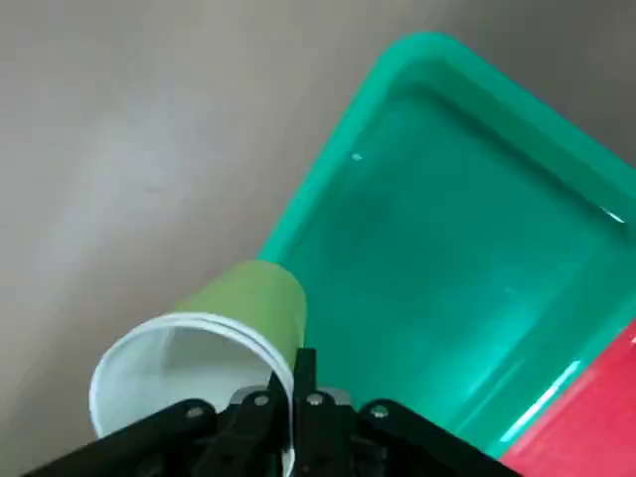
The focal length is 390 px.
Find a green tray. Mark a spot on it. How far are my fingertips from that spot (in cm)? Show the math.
Where the fingertips would meet: at (299, 369), depth ≈ 15.6 cm
Green tray: at (453, 236), depth ≈ 28.0 cm
Forward = object depth − fingertip depth = 28.0 − 15.6 = 12.4 cm
Right of the fingertips ≈ 10.5 cm
Down from the fingertips ≈ -5.6 cm
Straight-line distance = √(forward² + right² + down²) = √(12.4² + 10.5² + (-5.6)²) = 17.2 cm
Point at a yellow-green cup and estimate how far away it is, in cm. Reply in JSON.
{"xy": [237, 332], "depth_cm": 11.7}
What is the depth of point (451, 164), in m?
0.264
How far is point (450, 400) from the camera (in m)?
0.313
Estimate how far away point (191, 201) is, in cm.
27.8
